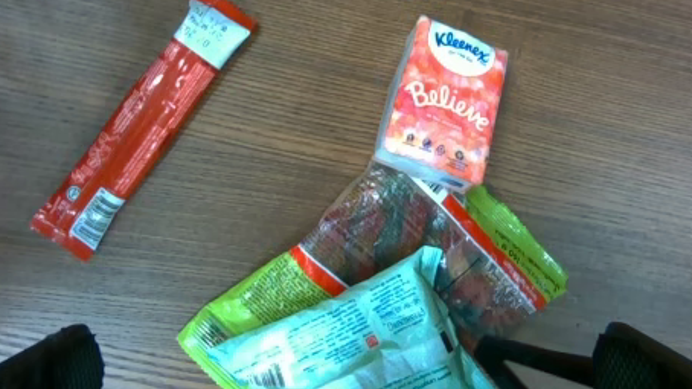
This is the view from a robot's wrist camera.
Operator: How far do you reckon the surface at [212, 139] is from the surface at [215, 14]?
Robot: 0.064m
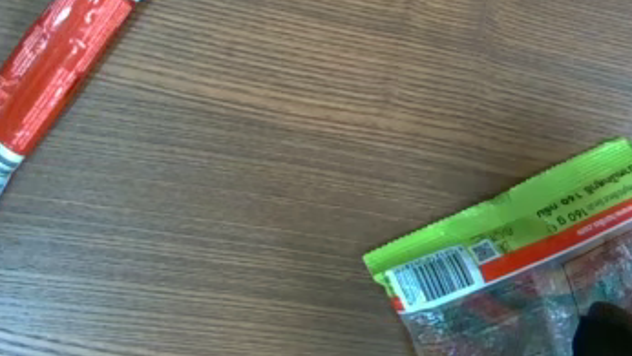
Operator: How far do you reckon the surface at [254, 322] is from the surface at [145, 190]?
Robot: 0.081m
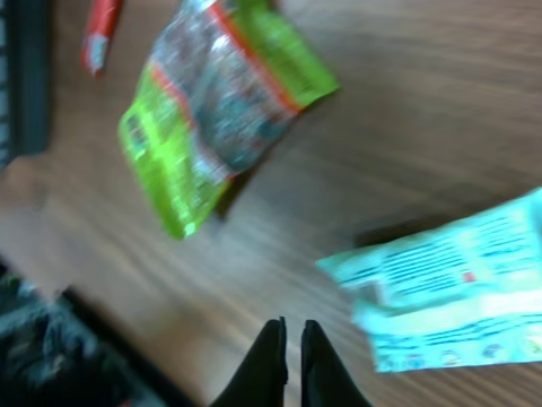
Operator: How far do you reckon the surface at [488, 215] is from the surface at [114, 156]?
Robot: 0.350m
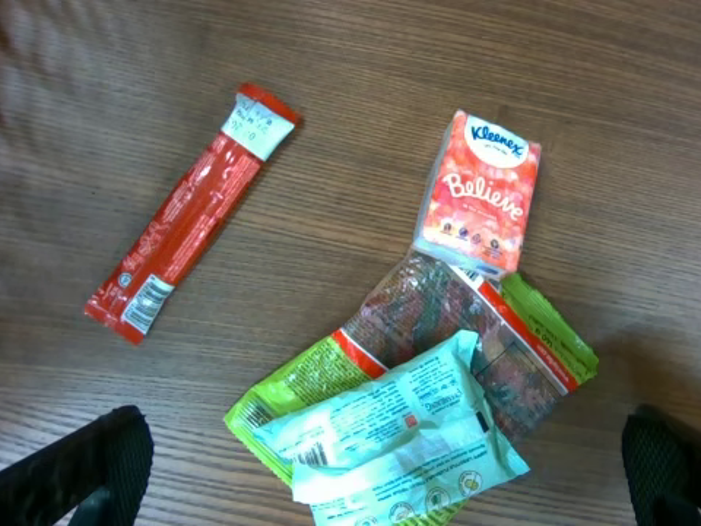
Operator: How far do you reckon the surface at [139, 303] is from the surface at [539, 22]?
Robot: 0.270m
